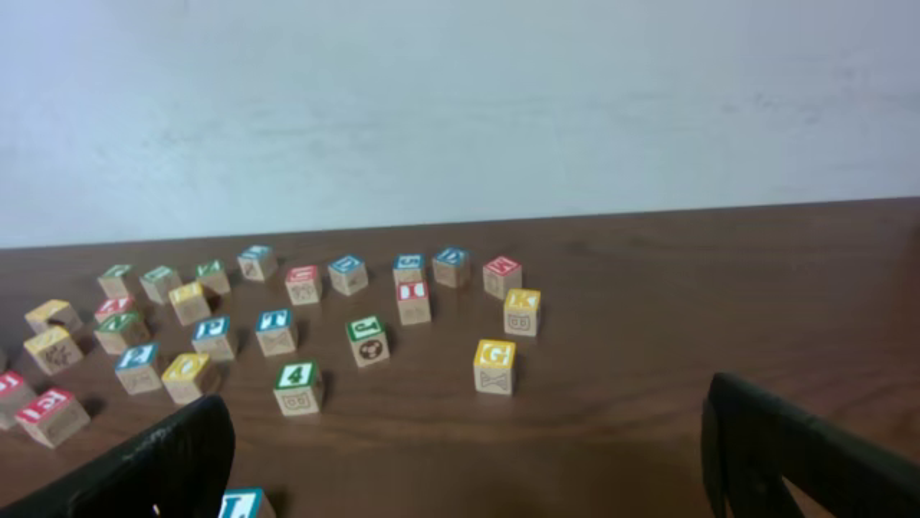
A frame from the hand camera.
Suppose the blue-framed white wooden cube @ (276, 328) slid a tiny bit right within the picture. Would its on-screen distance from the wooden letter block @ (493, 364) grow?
No
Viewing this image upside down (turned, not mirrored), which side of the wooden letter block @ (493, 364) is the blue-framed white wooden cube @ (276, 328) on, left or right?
Right
